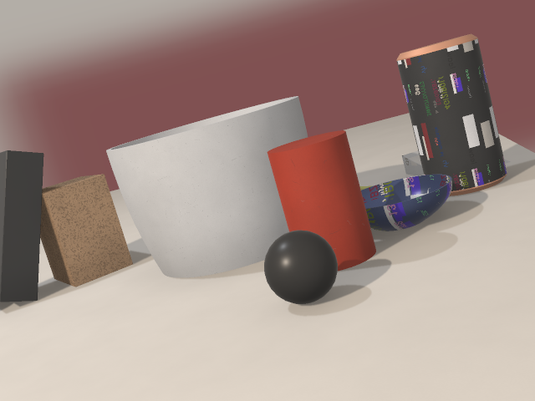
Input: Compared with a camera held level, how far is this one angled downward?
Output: approx. 10°
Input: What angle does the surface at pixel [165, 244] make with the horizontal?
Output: approx. 79°
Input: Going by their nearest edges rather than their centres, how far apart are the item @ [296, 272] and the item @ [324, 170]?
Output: approx. 26 mm
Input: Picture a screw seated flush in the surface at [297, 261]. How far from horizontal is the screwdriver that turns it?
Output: approx. 26°
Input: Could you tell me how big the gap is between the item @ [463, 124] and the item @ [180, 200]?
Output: approx. 86 mm
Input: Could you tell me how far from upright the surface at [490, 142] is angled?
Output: approx. 0°
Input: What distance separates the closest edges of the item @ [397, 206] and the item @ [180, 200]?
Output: approx. 28 mm
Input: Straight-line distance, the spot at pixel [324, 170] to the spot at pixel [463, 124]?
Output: approx. 162 mm
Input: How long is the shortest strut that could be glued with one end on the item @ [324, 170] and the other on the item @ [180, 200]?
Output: approx. 29 mm
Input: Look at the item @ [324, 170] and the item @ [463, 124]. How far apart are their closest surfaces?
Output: approx. 111 mm
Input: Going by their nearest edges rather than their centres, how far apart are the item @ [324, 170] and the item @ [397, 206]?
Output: approx. 5 mm
